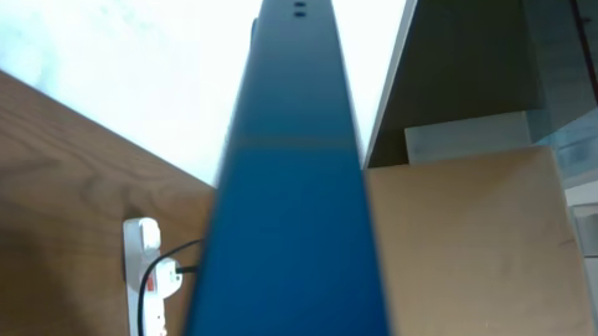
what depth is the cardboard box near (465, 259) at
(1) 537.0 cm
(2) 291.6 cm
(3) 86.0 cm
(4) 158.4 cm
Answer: 3
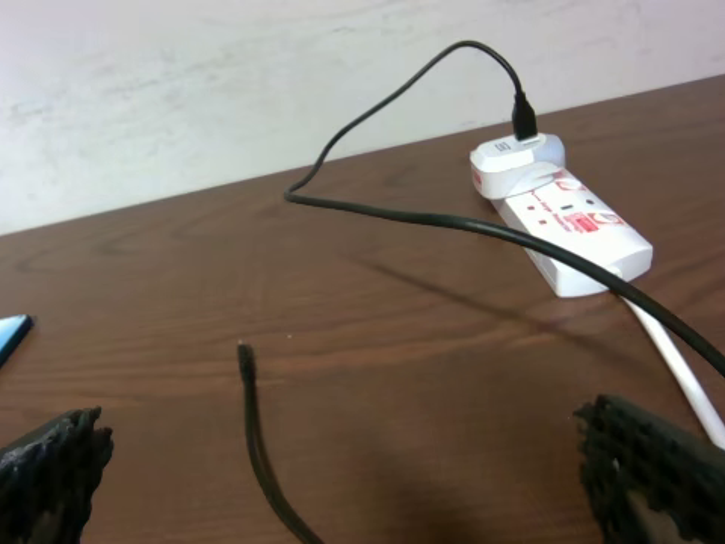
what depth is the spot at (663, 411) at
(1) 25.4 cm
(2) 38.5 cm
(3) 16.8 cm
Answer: 1
